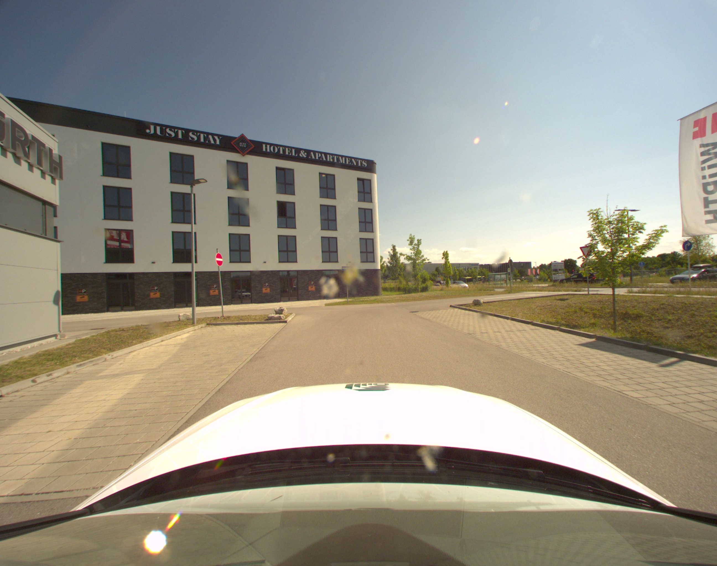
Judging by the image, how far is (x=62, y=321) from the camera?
904 centimetres

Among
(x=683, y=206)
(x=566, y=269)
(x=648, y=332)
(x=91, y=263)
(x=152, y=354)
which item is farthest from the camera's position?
(x=566, y=269)

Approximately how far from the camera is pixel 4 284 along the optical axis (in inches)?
269

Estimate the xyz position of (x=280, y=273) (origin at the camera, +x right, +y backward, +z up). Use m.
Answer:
(-7.72, -24.89, 0.73)

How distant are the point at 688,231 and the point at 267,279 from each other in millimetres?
24627

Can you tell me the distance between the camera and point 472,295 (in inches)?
858

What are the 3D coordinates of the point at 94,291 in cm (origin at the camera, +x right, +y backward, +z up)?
(-1940, -1935, -68)

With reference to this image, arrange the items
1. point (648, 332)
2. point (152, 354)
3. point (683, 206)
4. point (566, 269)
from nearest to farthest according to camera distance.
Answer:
point (152, 354), point (683, 206), point (648, 332), point (566, 269)

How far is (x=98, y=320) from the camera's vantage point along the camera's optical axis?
15.1m

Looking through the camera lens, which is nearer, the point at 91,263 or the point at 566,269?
the point at 91,263

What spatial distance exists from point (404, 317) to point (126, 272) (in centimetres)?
2135

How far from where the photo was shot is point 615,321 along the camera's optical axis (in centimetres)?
1206

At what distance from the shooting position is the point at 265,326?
33.2 feet

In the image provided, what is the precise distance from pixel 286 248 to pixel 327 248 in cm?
406

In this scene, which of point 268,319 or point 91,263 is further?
point 91,263

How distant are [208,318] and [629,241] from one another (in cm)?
1777

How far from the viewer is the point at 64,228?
62.1 feet

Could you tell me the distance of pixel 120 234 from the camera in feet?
66.5

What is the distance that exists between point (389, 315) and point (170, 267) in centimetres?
1878

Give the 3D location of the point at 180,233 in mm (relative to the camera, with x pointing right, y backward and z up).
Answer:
(-14804, -21716, 3843)

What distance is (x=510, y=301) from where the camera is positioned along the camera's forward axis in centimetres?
1555

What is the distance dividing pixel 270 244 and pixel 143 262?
9.47 m

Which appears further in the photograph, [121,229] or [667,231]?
[121,229]
